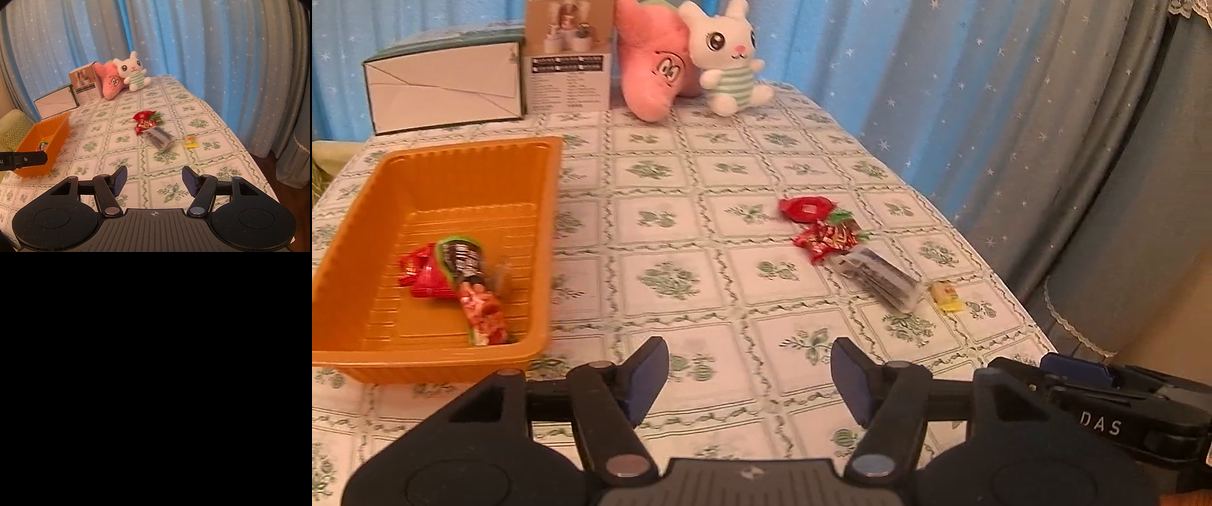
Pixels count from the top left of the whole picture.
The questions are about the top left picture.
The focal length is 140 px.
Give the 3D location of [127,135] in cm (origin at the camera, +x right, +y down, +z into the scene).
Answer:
(-7.2, 0.3, 38.9)

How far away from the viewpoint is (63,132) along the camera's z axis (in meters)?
0.414

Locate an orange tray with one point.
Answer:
(58,128)

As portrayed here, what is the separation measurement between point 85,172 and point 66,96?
1.670 feet

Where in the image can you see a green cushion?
[13,128]

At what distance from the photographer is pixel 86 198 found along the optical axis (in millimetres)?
241

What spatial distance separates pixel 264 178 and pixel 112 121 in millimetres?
447

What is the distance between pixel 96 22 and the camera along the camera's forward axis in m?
0.659

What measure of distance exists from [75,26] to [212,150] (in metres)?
1.079

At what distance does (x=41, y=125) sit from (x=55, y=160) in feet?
0.751

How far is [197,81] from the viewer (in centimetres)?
85.7

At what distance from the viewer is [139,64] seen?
0.611 metres

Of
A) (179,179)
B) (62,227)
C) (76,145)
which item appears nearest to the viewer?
(62,227)

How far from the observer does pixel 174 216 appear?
0.054 m

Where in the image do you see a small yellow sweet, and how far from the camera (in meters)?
[191, 141], 0.306 meters

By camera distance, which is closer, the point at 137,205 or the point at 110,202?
the point at 110,202

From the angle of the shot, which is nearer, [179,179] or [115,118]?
[179,179]

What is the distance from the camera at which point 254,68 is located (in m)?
0.717

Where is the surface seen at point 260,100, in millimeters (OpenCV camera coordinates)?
(774, -246, 828)

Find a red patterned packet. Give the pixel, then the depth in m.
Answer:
(145,125), 0.378 m

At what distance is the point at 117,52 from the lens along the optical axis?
2.370ft
